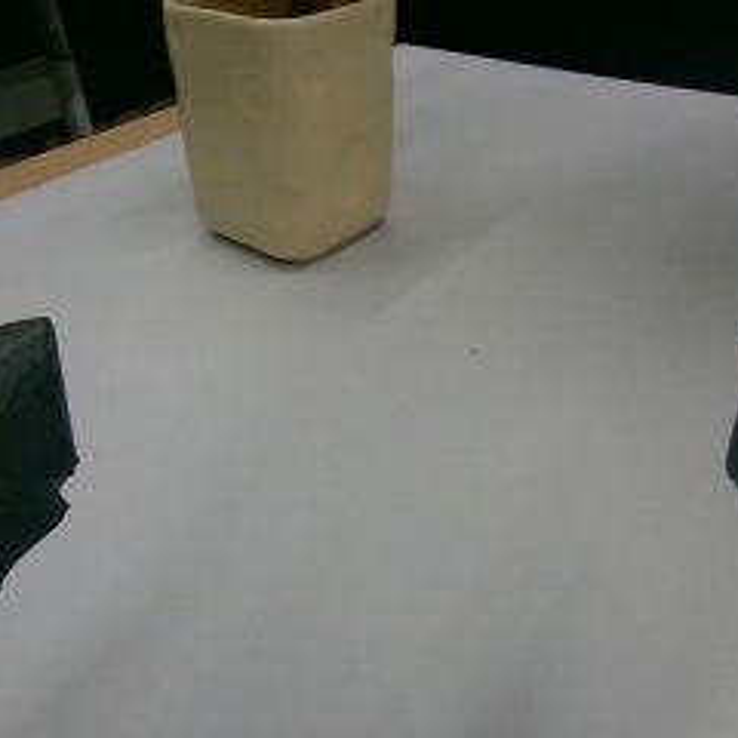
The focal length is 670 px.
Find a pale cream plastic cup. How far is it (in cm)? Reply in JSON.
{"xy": [284, 66], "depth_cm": 26.1}
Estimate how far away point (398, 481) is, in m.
0.22
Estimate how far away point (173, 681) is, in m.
0.17
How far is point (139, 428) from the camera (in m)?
0.24
